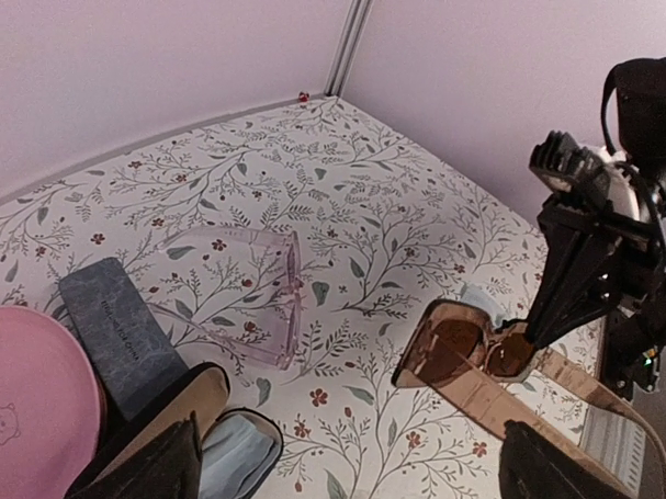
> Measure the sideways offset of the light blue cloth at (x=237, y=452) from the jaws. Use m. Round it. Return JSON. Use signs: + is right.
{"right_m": -0.08}
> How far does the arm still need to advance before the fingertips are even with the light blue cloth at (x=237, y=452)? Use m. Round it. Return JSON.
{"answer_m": 0.10}
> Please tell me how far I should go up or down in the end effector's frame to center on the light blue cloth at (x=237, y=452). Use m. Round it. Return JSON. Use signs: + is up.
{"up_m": -0.15}
